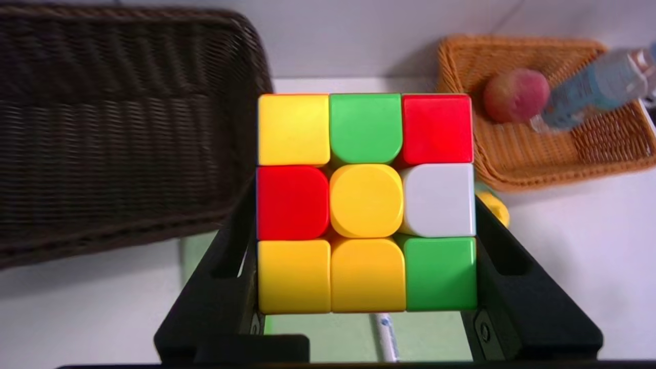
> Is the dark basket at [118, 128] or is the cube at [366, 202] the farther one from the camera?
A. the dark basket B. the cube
A
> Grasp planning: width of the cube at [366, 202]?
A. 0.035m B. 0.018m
B
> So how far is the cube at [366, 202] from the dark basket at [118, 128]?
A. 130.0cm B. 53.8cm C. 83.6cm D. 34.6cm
D
